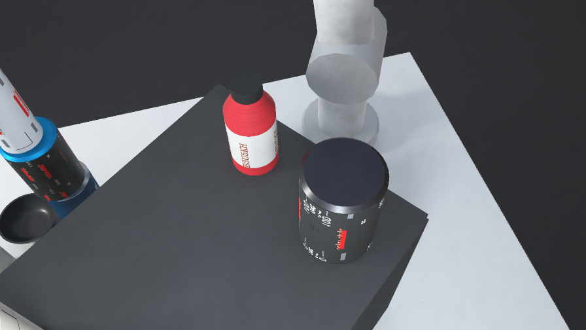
Query: Depth estimate for the bowl at column 26, row 219, please. Report lengths in centimetres. Roughly is fine. Return JSON.
Result: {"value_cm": 83}
Query: How far into the scene is the spot at pixel column 159, row 230, counting from the camera? Report lengths in centimetres. Roughly is fine. Return JSON.
Result: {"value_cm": 50}
Query: Report the depth value at the bottle at column 251, row 124. Report lengths in centimetres. Roughly is fine. Return JSON.
Result: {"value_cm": 47}
